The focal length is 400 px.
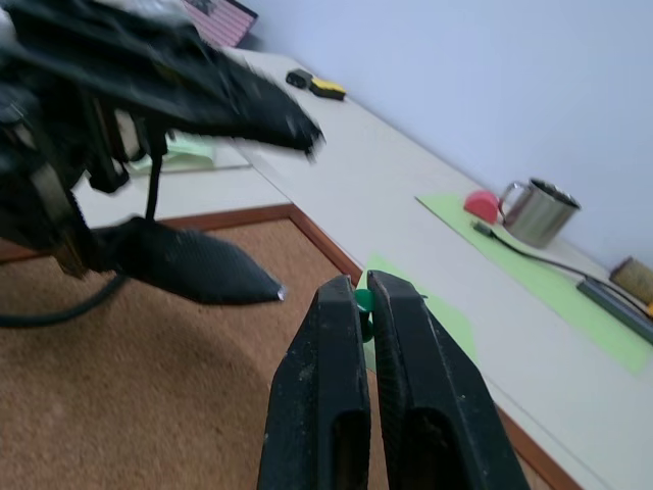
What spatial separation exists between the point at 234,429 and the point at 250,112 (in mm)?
144

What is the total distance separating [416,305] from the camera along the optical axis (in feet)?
0.260

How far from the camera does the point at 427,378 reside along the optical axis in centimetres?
6.3

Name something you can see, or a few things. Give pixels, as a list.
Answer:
- green pushpin (361,300)

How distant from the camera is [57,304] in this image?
0.653ft

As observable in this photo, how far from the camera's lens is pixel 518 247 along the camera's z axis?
501mm

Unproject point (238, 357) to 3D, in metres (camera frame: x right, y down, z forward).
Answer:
(-0.045, 0.061, 0.214)

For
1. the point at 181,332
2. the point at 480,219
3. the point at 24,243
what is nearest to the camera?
the point at 24,243

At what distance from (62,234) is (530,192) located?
0.518m

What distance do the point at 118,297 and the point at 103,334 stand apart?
1.00 inches

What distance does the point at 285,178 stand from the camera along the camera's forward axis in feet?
1.362

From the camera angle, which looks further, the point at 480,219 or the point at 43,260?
the point at 480,219

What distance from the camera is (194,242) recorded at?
17.5 centimetres

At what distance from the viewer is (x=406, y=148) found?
0.672 metres

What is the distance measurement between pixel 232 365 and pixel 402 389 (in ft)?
0.537

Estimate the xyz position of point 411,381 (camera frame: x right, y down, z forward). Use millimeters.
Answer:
(14, 21, 62)

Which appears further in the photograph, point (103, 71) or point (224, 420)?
point (224, 420)

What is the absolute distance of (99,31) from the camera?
0.101 metres
